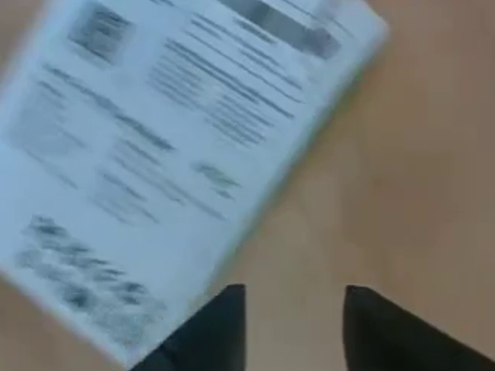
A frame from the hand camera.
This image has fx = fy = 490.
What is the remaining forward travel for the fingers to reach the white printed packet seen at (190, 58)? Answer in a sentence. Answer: The axial distance from the jaws to the white printed packet seen at (190, 58) is 0.043 metres.
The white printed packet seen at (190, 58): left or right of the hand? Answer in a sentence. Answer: In this image, the white printed packet seen at (190, 58) sits on the gripper's left.
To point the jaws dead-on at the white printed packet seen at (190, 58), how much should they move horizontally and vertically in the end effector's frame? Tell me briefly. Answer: You'd move 0.029 metres left and 0.053 metres up.
